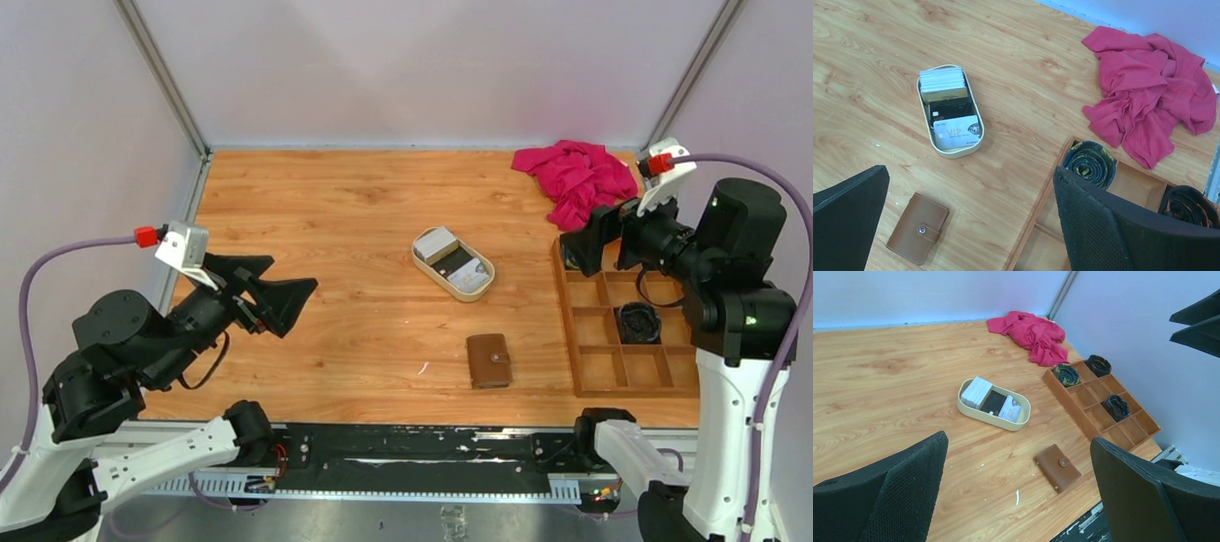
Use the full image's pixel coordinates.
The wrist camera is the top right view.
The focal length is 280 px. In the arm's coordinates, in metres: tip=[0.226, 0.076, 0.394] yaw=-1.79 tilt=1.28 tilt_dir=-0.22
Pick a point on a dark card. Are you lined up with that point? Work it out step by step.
Dark card: at (947, 112)
Spot straight below the gripper: (980, 230)
Gap right in the picture ~ -0.063 m
Gap up in the picture ~ 0.219 m
Picture right, in the arm's axes = (cos(yaw), sin(yaw)) = (cos(-1.79), sin(-1.79)) = (-0.217, -0.976)
Picture up, in the arm's axes = (-sin(yaw), cos(yaw)) = (0.976, -0.217)
Move = gap right * picture right + gap up * picture up = -0.063 * (-0.217, -0.976) + 0.219 * (0.976, -0.217) = (0.227, 0.014) m
Goal = tip + move = (0.226, 0.076) + (0.227, 0.014) = (0.453, 0.090) m
Length of the move = sqrt(0.227**2 + 0.014**2) = 0.227 m
Lined up (within 0.02 m)? 0.227 >= 0.02, so no
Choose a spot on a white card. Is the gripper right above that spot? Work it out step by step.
White card: at (955, 133)
Spot straight below the gripper: (980, 230)
Gap right in the picture ~ -0.047 m
Gap up in the picture ~ 0.177 m
Picture right, in the arm's axes = (cos(yaw), sin(yaw)) = (cos(-1.79), sin(-1.79)) = (-0.217, -0.976)
Picture up, in the arm's axes = (-sin(yaw), cos(yaw)) = (0.976, -0.217)
Move = gap right * picture right + gap up * picture up = -0.047 * (-0.217, -0.976) + 0.177 * (0.976, -0.217) = (0.183, 0.007) m
Goal = tip + move = (0.226, 0.076) + (0.183, 0.007) = (0.409, 0.083) m
Length of the move = sqrt(0.183**2 + 0.007**2) = 0.183 m
Lined up (within 0.02 m)? 0.183 >= 0.02, so no
